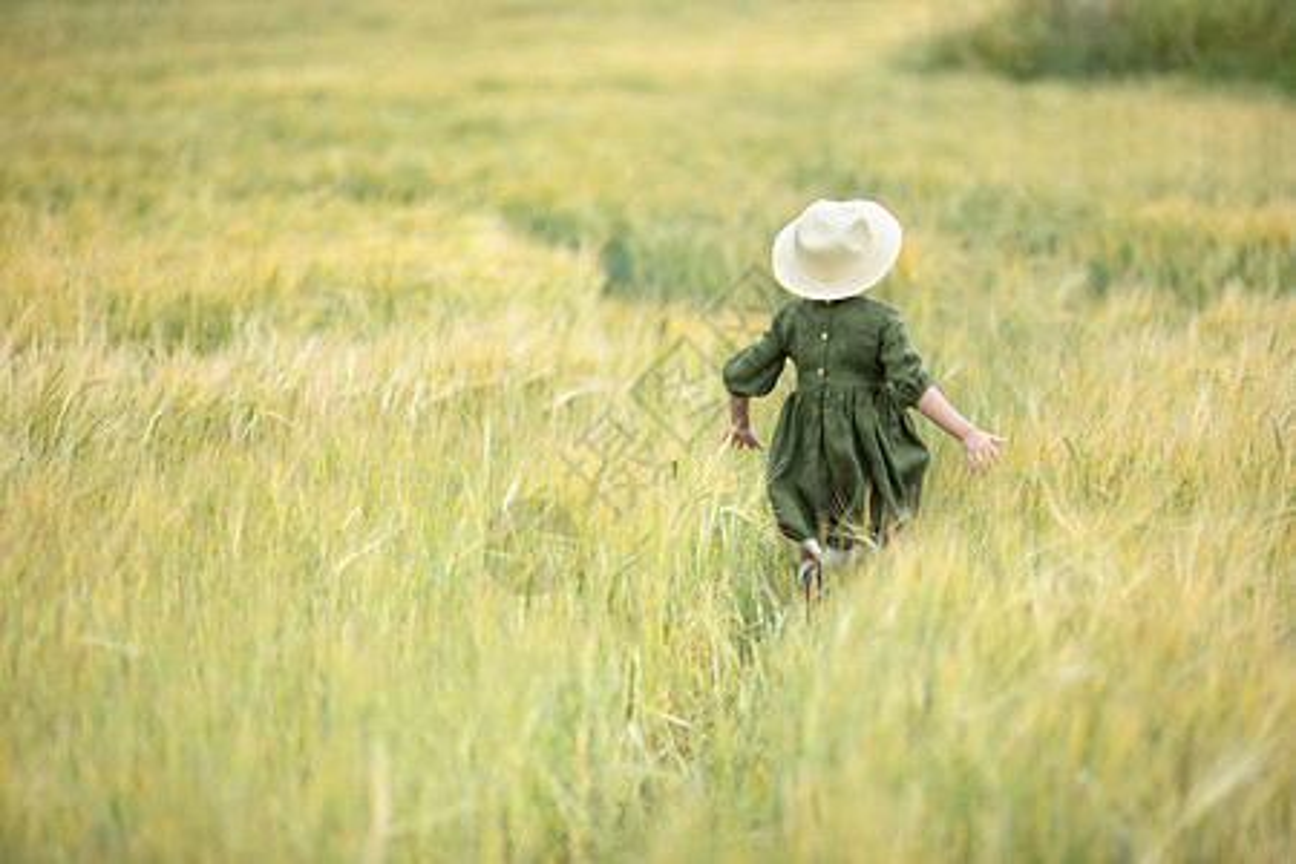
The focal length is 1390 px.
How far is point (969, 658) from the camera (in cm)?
250.5
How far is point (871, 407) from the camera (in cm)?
326.7
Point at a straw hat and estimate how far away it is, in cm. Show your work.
Location: (836, 249)
Edges: (776, 269), (900, 228)
Size in pixels = √((900 - 776)² + (269 - 228)²) = 131 px
Real size ≈ 29.9 cm
Depth = focal length · real size / size in pixels = 1390 · 29.9 / 131 = 317.3 cm
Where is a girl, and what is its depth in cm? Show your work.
Location: (842, 390)
Edges: (830, 203), (848, 557)
Size in pixels = √((848 - 830)² + (557 - 203)²) = 354 px
Real size ≈ 83.4 cm
Depth = focal length · real size / size in pixels = 1390 · 83.4 / 354 = 327.5 cm
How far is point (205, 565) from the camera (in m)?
2.923
